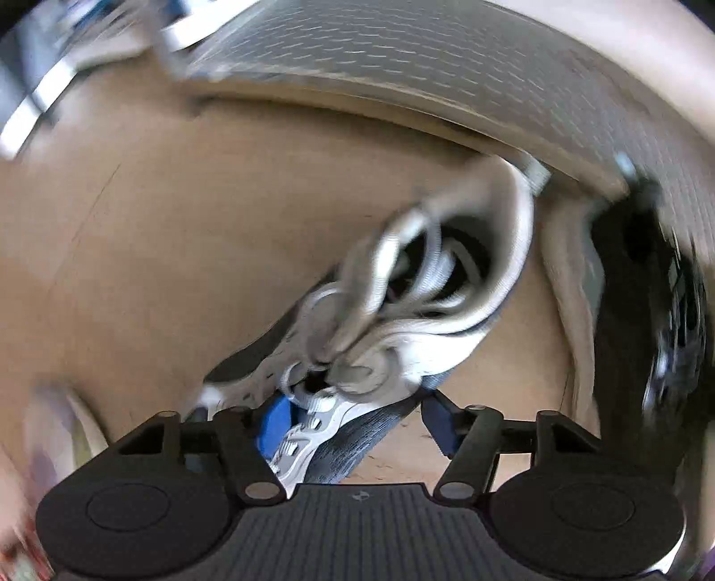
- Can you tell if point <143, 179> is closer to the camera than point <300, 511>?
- no
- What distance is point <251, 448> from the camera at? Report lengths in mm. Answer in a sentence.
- I'd say 70mm.
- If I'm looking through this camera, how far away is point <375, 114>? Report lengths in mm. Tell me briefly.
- Roughly 218mm from the viewpoint.
